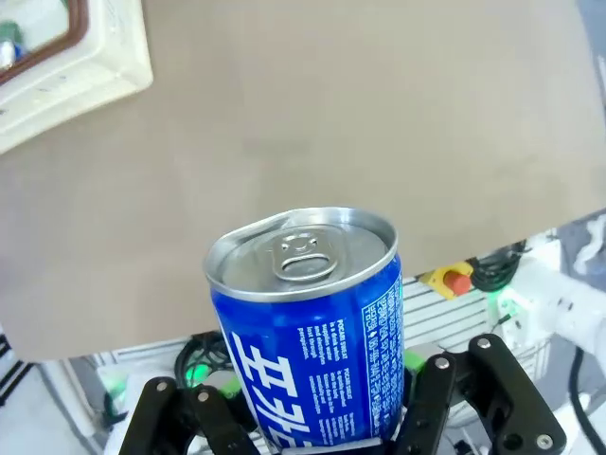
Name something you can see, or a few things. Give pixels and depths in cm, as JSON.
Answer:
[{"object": "blue can", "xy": [308, 323], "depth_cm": 8.1}]

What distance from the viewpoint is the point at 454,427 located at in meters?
0.741

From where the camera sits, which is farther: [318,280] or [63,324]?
[63,324]

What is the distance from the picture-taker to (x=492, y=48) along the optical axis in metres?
0.429

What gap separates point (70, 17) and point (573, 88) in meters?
0.755

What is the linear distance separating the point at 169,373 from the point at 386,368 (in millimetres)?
606

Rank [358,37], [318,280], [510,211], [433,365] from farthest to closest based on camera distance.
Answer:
[510,211]
[358,37]
[433,365]
[318,280]

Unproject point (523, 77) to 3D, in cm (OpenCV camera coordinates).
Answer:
(36.4, -26.0, 44.5)

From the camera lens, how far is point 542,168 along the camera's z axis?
18.97 inches

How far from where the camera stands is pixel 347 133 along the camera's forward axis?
1.411ft

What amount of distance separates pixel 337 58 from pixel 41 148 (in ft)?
1.411

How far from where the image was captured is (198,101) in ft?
1.300

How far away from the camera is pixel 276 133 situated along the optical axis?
0.419 m

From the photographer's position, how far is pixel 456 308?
0.665 metres

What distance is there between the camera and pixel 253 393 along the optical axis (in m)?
0.097

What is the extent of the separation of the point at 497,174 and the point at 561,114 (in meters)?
0.207

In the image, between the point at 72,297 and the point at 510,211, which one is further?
the point at 510,211

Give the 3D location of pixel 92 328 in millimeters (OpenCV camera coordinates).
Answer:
(-318, 142, 435)
